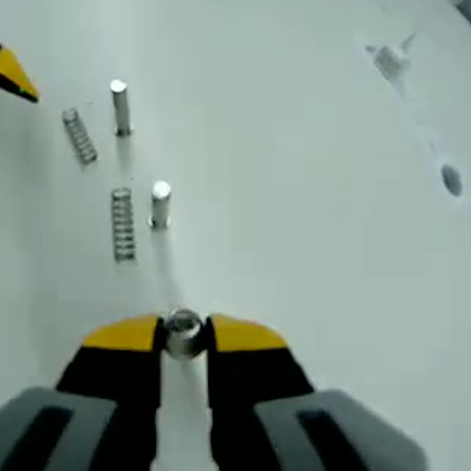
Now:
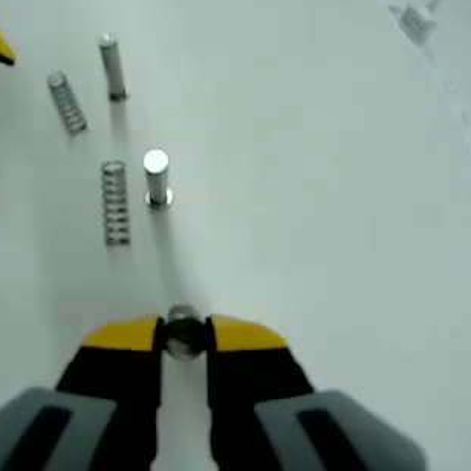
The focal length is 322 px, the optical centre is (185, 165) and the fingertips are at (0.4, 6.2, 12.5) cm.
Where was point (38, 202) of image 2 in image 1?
[53, 222]
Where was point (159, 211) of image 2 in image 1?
[160, 233]
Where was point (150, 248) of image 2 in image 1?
[152, 263]
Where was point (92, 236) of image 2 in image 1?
[101, 252]
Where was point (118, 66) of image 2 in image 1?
[126, 108]
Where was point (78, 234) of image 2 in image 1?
[87, 251]
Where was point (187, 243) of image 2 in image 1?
[184, 260]
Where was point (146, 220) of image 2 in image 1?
[148, 239]
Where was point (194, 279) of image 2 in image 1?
[193, 290]
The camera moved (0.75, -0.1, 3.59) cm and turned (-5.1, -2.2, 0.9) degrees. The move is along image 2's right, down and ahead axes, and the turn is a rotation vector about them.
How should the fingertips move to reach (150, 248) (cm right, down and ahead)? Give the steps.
Match in image 1: (152, 263)
Lens distortion: small
Without the rotation = (152, 263) rotated by (5.1, 2.2, -0.9) degrees = (166, 233)
Shift in x = 166 - 150 = 16 px
Pixels from centre = 166 - 185 = -19 px
Depth = (focal length * move right - pixels from centre * move ahead) / shift = (322 * 0.75 - (-19) * 3.59) / 16 = (241.5 - (-68.21)) / 16 = 309.71 / 16 = 19.4 cm
Right of the camera = (x - centre x) * depth / focal length = (150 - 185) * 19.4 / 322 = -2.1 cm
Down from the camera = (y - centre y) * depth / focal length = (248 - 165) * 19.4 / 322 = 5.0 cm
From the fingertips = (right, down, depth) - fingertips = (-2.1, 5.0, 19.4) - (0.4, 6.2, 12.5) = (-2.5, -1.2, 6.9) cm
Between the fingers? no
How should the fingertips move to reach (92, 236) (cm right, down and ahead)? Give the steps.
Match in image 1: (101, 252)
Lens distortion: small
Without the rotation = (101, 252) rotated by (5.1, 2.2, -0.9) degrees = (117, 222)
Shift in x = 117 - 92 = 25 px
Pixels from centre = 117 - 185 = -68 px
Depth = (focal length * move right - pixels from centre * move ahead) / shift = (322 * 0.75 - (-68) * 3.59) / 25 = (241.5 - (-244.12)) / 25 = 485.62 / 25 = 19.4 cm
Right of the camera: about -5.9 cm
Down from the camera: about 4.5 cm
From the fingertips = (right, down, depth) - fingertips = (-5.9, 4.5, 19.4) - (0.4, 6.2, 12.5) = (-6.3, -1.7, 6.9) cm
Between the fingers? no
